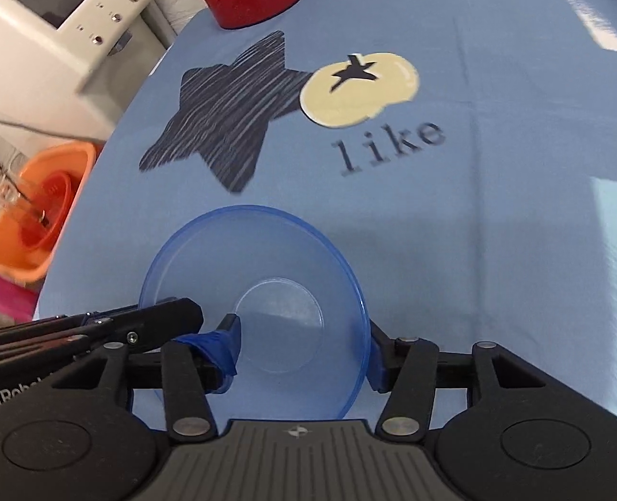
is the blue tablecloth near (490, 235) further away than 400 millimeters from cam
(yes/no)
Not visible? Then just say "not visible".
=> No
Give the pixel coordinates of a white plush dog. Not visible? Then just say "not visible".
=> not visible
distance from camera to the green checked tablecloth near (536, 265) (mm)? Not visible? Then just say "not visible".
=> not visible
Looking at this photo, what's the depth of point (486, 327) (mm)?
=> 185 millimeters
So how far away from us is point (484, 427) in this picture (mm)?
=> 52 millimeters
